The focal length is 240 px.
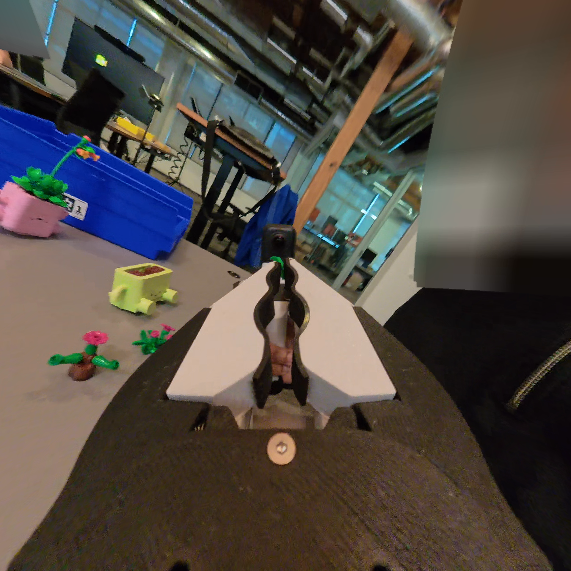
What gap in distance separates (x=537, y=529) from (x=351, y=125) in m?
3.08

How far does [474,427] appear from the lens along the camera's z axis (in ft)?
0.65

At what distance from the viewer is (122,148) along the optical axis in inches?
137.30

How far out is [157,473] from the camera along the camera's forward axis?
4.6 centimetres

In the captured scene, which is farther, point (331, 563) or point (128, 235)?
point (128, 235)

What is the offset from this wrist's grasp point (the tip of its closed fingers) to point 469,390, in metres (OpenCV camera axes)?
(0.166, 0.109, 0.063)

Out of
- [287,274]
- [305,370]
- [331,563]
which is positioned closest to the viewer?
[331,563]

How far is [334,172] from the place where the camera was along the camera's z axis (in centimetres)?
267.6

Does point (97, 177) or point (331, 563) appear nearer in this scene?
point (331, 563)

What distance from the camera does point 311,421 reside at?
301mm

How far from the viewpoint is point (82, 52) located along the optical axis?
3825 mm

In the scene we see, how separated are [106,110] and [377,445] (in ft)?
8.45

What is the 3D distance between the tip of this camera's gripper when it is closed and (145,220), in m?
0.33

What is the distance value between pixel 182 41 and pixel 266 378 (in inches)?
262.99

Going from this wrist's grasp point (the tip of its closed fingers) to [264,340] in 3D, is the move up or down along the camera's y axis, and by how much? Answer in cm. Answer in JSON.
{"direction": "down", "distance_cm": 3.3}

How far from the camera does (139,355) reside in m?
0.23

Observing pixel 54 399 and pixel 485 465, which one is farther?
pixel 54 399

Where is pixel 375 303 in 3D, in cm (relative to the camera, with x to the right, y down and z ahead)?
(116.7, 22.9, 309.7)

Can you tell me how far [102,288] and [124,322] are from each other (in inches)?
2.50

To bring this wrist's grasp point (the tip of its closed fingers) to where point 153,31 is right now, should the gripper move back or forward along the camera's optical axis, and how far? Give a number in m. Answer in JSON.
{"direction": "forward", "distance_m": 4.547}

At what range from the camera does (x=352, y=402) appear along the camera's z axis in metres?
0.06

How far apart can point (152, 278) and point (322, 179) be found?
2.76 metres

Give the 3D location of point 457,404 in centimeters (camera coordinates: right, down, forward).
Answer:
(15.6, 10.8, 21.7)

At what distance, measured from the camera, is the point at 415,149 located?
3.63m

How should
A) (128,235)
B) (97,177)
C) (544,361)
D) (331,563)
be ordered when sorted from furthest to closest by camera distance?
(128,235) > (97,177) > (544,361) > (331,563)

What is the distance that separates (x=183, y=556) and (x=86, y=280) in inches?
13.07

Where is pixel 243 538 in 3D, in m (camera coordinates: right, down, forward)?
(-0.007, 0.041, 0.039)
